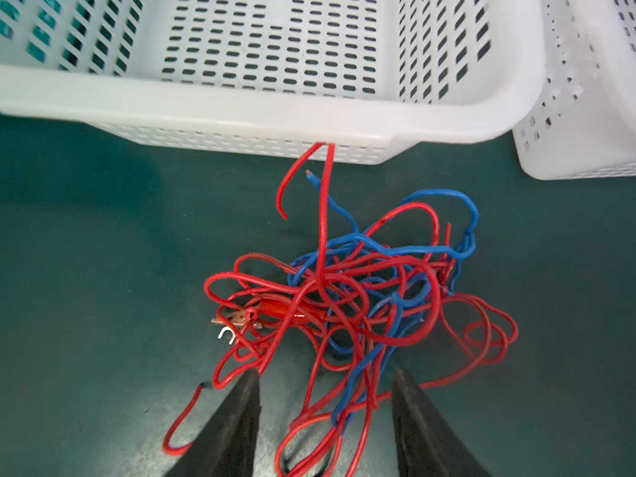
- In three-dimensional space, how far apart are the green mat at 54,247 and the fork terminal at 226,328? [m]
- It's about 0.134 meters.
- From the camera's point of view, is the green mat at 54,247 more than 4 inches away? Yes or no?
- yes
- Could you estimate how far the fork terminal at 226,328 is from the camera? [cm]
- The depth is 18.2 centimeters.
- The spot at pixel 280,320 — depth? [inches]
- Around 7.0 inches.
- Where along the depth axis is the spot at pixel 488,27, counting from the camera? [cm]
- The spot at pixel 488,27 sits about 12.6 centimeters away.
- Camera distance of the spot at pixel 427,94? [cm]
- Approximately 17.1 centimeters.
